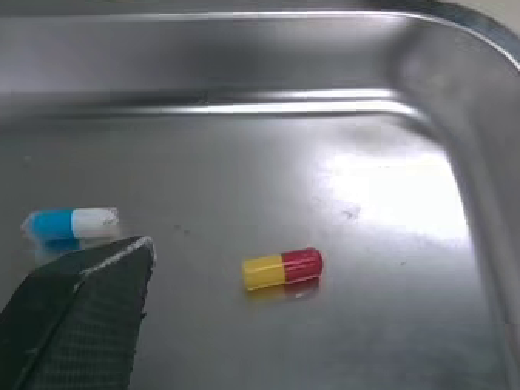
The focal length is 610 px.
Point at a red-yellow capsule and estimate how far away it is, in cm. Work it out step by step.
Pixel: (298, 265)
Edges: (243, 275), (322, 262)
Span in pixels = sqrt((322 - 243)^2 + (275 - 262)^2) = 80 px
Real span: about 1.9 cm
Depth = focal length * real span / span in pixels = 610 * 1.9 / 80 = 14.5 cm
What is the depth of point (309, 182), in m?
0.169
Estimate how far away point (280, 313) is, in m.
0.143
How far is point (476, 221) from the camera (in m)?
0.160
